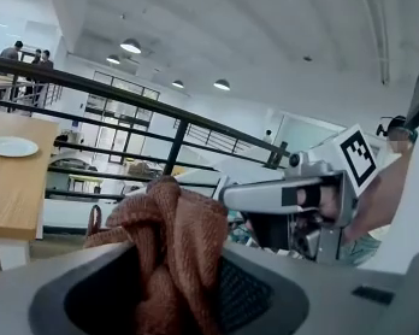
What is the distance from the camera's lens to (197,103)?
746.6 centimetres

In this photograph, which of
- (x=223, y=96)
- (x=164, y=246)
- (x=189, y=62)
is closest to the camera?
(x=164, y=246)

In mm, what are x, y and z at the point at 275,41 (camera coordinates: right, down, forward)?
(1716, -2948, 3826)

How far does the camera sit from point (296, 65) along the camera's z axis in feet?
14.924

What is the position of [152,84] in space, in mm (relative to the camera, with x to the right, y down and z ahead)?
(-2205, -3338, 6571)

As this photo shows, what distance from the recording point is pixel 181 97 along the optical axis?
7.517 meters

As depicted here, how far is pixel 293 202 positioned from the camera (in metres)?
0.186

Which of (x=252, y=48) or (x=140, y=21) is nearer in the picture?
(x=140, y=21)

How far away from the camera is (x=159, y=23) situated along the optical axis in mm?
3700

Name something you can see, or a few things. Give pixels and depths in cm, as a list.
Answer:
- bunched cloth (167, 258): 8.9 cm

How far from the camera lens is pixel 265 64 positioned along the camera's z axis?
195.13 inches

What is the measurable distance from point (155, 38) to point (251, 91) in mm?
3800

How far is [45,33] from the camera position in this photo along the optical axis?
2.595 m

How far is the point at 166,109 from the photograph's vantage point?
3.709ft

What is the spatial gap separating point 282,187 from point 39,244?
130.3cm

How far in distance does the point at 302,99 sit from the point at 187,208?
23.144 feet

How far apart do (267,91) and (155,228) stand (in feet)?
22.850

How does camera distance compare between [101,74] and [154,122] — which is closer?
[101,74]
